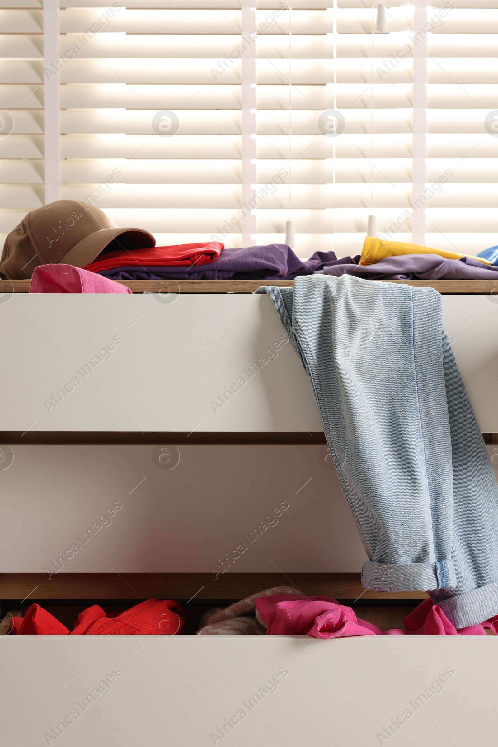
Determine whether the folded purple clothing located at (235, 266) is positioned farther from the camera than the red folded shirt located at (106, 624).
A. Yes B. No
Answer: A
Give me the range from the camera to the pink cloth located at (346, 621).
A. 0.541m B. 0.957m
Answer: B
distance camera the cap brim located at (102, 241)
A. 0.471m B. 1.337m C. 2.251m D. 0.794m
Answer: B
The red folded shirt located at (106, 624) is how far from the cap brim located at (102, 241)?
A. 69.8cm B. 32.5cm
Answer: A
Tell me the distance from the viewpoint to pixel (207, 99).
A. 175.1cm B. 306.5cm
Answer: A
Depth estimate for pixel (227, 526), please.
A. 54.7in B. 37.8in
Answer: A
